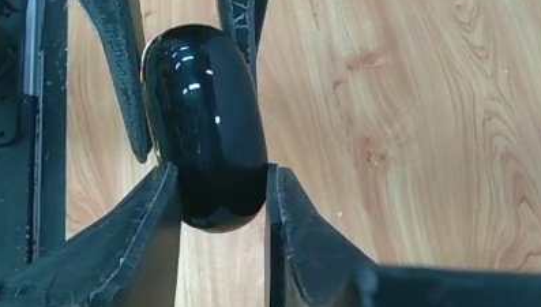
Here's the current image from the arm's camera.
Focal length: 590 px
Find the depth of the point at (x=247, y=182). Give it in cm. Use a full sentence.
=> The camera's distance to the point at (x=247, y=182) comes out to 13.9 cm.
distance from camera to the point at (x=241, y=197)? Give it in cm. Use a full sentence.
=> The distance from the camera to the point at (x=241, y=197) is 13.9 cm.
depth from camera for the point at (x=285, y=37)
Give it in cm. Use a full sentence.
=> Along the camera's viewing axis, the point at (x=285, y=37) is 54.3 cm out.
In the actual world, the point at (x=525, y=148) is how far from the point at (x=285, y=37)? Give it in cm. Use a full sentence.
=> The Euclidean distance from the point at (x=525, y=148) to the point at (x=285, y=37) measures 22.5 cm.
